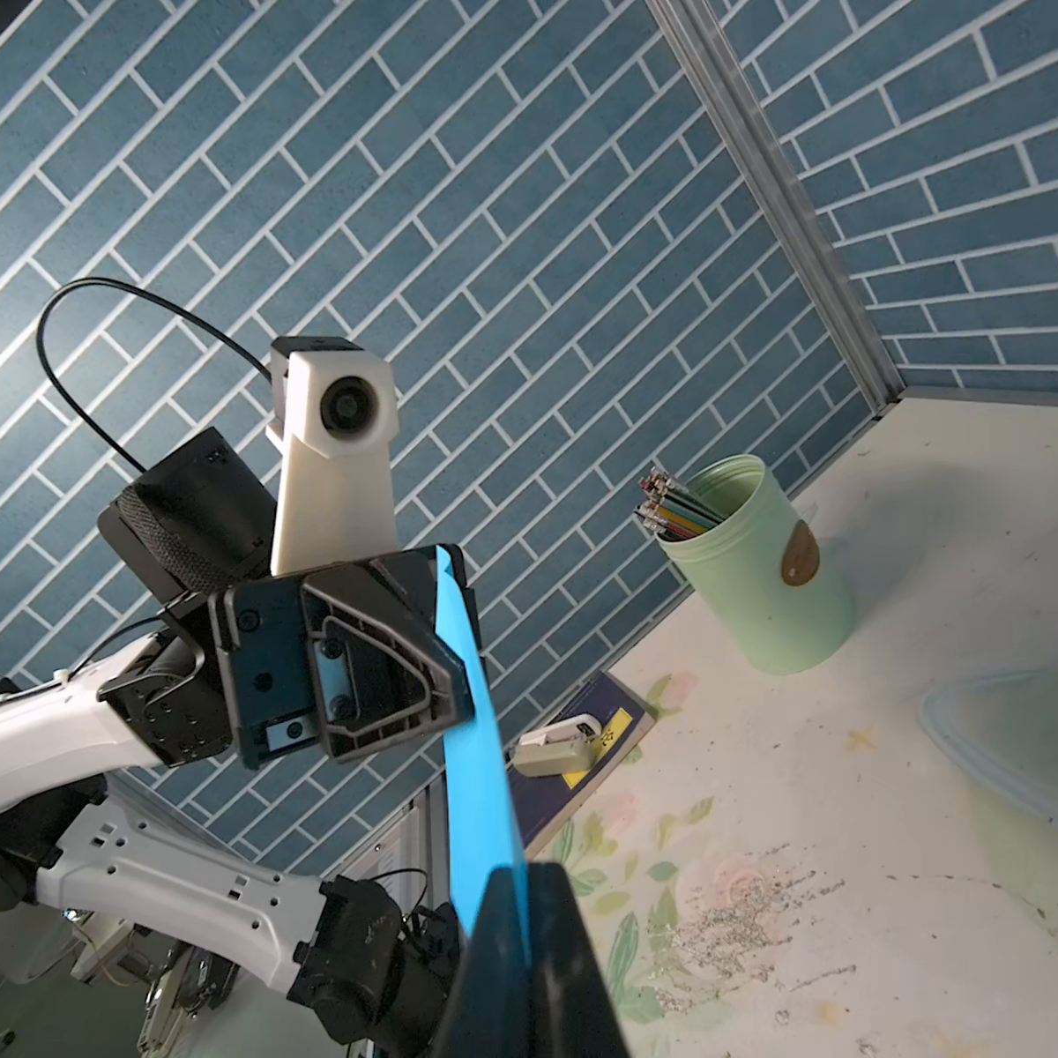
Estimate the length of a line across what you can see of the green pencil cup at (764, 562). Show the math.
Actual size: about 9.9 cm
Edges: (708, 604), (810, 530)
Size in pixels = sqrt((810 - 708)^2 + (604 - 530)^2) = 126 px
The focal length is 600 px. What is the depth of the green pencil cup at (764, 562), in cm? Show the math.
Depth = focal length * actual size / size in pixels = 600 * 9.9 / 126 = 47.1 cm
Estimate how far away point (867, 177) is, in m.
0.578
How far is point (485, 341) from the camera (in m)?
0.665
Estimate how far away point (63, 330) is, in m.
0.583
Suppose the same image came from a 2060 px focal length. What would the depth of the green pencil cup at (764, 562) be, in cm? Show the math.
Depth = focal length * actual size / size in pixels = 2060 * 9.9 / 126 = 161.9 cm
